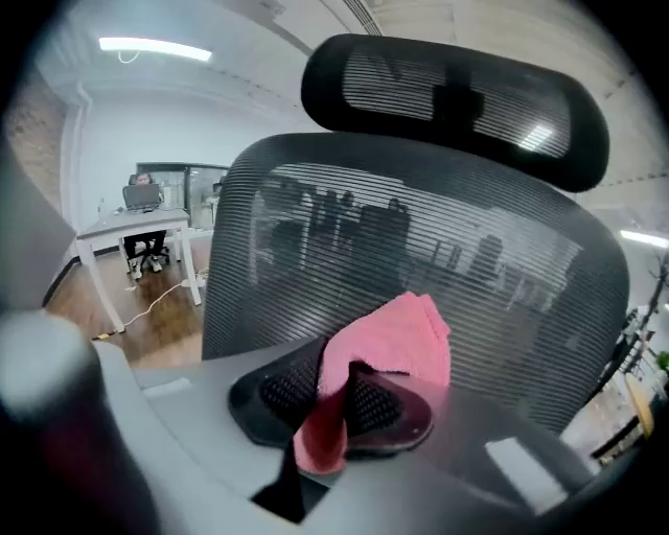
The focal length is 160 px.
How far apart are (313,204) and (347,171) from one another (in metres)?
0.044

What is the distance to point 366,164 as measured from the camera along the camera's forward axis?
13.1 cm

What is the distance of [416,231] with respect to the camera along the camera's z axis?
11.8 centimetres

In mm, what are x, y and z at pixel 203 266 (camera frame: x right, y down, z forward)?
(-1616, 47, 1594)

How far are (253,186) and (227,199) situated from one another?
0.039 meters

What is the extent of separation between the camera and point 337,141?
0.139 metres

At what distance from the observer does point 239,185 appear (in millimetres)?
154

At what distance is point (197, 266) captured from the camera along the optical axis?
5.082ft

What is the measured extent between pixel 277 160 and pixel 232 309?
0.556ft

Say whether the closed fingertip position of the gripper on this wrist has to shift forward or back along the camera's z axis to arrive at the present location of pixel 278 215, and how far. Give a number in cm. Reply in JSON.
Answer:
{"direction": "forward", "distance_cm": 3.9}

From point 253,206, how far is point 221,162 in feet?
11.416

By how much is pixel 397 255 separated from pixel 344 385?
10.0 centimetres

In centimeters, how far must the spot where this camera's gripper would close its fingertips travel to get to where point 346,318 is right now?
2.4

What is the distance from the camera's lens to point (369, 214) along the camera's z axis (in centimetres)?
12.7

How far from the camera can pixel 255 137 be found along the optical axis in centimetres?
251.1

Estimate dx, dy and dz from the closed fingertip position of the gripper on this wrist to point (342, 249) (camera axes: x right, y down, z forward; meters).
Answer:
(0.012, -0.065, 0.023)

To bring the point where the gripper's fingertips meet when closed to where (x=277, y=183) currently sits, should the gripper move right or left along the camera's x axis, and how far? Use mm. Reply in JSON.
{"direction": "left", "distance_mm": 54}

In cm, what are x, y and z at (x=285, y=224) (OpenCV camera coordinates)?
(-4.7, -3.7, 14.3)

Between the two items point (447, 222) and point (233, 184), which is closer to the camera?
point (447, 222)

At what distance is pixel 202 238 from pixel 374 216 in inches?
133.69

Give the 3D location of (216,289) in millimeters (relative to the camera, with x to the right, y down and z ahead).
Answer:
(-136, 31, 155)

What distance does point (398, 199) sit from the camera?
0.404 feet

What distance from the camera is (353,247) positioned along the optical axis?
12.8cm
